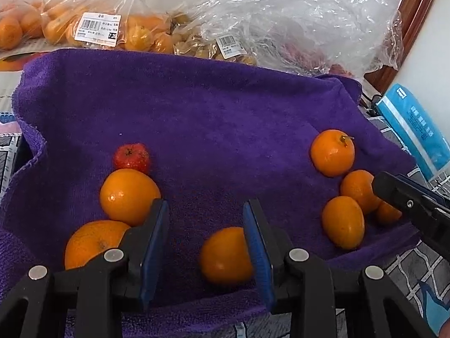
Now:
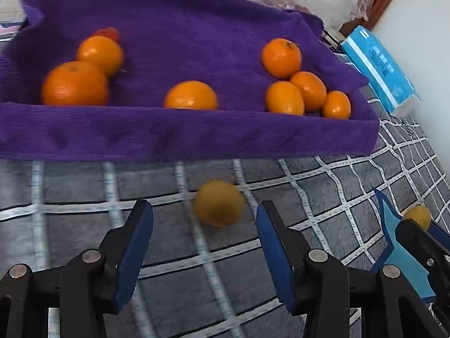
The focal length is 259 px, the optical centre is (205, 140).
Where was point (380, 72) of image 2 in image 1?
[418, 136]
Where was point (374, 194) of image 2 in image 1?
[419, 287]
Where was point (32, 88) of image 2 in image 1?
[48, 251]
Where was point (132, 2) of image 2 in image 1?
[155, 87]
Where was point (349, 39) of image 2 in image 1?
[386, 99]
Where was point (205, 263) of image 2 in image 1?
out of view
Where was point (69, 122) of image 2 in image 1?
hidden
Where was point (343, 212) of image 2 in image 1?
hidden
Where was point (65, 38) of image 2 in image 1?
[80, 150]
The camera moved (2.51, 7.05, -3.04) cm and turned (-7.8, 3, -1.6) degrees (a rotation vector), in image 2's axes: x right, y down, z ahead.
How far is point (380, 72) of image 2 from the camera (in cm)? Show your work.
In image 1: (418, 136)
Lens distortion: too large to triangulate
Depth ≈ 33.1 cm
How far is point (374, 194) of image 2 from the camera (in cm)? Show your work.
In image 1: (419, 287)
Lens distortion: too large to triangulate
Depth ≈ 20.7 cm
